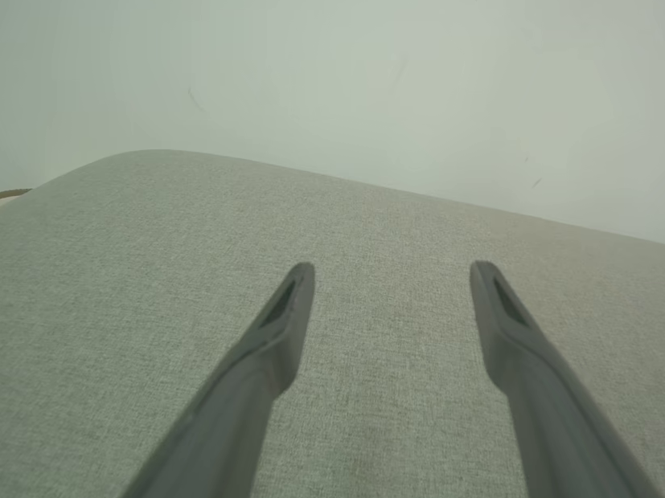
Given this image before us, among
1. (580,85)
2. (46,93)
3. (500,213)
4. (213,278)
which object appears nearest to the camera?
(213,278)

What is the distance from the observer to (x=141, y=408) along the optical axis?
0.20 meters

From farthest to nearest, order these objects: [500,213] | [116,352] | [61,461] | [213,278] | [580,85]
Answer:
[580,85], [500,213], [213,278], [116,352], [61,461]

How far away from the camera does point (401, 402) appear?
0.21 metres

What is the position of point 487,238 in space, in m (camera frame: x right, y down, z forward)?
(0.155, -0.011, 0.374)

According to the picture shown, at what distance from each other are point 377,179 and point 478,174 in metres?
0.17

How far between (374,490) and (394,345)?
8.6 centimetres

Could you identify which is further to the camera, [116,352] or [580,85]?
[580,85]

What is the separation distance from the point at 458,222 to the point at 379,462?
0.918ft

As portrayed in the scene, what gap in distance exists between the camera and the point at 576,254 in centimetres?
37.6

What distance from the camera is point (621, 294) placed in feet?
1.04

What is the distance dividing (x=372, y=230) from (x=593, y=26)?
483mm

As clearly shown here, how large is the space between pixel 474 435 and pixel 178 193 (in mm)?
329

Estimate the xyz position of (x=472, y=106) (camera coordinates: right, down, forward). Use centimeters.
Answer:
(22.0, -22.5, 59.7)

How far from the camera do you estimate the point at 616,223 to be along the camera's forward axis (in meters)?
0.65

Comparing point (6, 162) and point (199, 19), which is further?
point (6, 162)

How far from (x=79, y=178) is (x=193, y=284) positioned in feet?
0.78

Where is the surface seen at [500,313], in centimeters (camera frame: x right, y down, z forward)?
(3.5, 1.4, 7.8)

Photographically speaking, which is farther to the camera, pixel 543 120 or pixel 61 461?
pixel 543 120

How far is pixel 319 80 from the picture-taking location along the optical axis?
615mm

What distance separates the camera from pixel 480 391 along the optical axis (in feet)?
0.71

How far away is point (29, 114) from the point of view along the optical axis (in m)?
0.72

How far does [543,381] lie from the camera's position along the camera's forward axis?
0.06 metres
